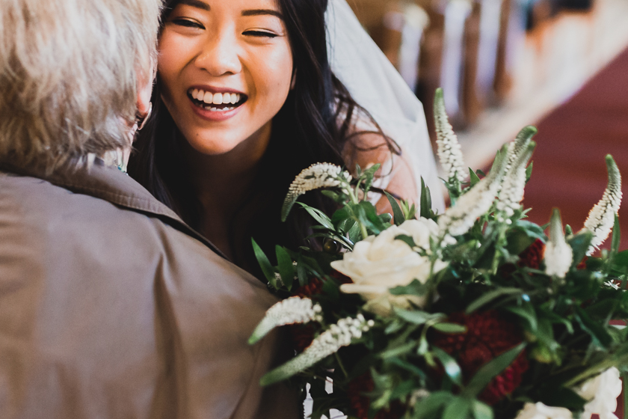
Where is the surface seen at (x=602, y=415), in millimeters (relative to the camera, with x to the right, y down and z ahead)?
(338, 242, 1139)

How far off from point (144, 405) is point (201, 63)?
79 cm

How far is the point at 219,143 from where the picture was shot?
170cm

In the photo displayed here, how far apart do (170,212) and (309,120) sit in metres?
0.88

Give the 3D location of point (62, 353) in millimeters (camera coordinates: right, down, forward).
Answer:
(-263, 151, 972)

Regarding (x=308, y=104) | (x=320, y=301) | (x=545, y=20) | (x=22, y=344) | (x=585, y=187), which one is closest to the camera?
(x=22, y=344)

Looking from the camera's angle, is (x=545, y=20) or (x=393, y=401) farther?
(x=545, y=20)

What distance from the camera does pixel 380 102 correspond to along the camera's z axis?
92.6 inches

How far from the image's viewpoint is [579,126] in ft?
25.2

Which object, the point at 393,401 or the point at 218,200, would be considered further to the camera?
the point at 218,200

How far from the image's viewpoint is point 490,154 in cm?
635

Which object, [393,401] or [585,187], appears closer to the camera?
[393,401]

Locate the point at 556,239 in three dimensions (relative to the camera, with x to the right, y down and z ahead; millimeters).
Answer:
(265, 33, 1056)

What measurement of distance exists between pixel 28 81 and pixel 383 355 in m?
0.48

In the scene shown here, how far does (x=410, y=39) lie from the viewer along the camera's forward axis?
569cm

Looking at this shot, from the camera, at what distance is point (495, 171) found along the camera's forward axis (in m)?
1.09

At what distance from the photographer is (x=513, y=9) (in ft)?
28.6

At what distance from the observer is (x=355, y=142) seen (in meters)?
2.07

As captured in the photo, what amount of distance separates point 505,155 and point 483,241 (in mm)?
105

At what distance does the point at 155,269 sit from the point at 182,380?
0.13 meters

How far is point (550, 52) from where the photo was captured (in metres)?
11.2

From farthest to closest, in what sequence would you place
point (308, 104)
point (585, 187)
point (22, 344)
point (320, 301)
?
1. point (585, 187)
2. point (308, 104)
3. point (320, 301)
4. point (22, 344)

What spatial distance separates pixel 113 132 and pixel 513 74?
824cm
